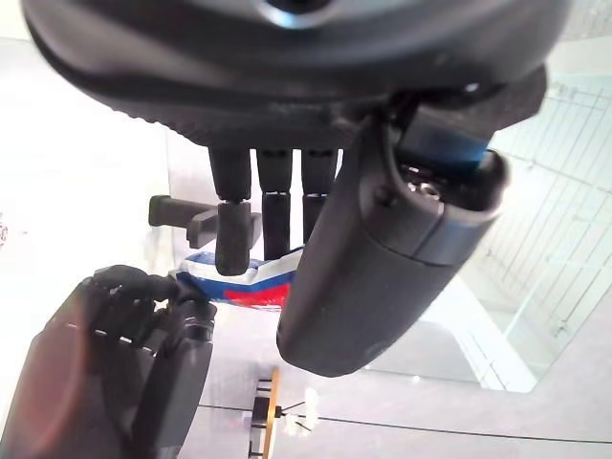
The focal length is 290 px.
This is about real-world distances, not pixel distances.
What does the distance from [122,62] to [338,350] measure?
0.08 metres

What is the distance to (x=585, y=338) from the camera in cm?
71.1

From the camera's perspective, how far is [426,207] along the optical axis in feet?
0.16

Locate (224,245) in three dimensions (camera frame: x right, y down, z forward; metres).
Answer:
(-0.045, 0.004, 0.158)

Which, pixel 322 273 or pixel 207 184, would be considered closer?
pixel 322 273

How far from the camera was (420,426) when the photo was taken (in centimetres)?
80.1

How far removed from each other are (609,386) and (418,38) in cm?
115.6

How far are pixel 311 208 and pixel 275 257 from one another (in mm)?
36

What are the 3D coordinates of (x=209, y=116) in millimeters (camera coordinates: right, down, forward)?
(-18, -22, 53)

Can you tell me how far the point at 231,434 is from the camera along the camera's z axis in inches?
31.87

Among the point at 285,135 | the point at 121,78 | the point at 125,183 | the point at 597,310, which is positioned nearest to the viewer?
the point at 121,78

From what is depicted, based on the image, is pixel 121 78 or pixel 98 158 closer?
pixel 121 78

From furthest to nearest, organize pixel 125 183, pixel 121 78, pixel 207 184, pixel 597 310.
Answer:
1. pixel 597 310
2. pixel 207 184
3. pixel 125 183
4. pixel 121 78

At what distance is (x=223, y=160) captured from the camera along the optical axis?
13.0 centimetres

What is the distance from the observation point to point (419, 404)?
0.78m

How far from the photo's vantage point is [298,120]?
54 millimetres

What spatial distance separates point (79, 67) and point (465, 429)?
1.06 m

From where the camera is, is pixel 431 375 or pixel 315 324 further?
pixel 431 375

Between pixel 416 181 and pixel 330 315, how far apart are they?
0.04 meters

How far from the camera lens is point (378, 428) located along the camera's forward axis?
79.9cm

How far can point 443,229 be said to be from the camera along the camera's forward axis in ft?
0.17

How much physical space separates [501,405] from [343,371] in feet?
3.16

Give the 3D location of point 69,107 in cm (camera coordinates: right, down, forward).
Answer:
(-29.6, -16.3, 36.0)
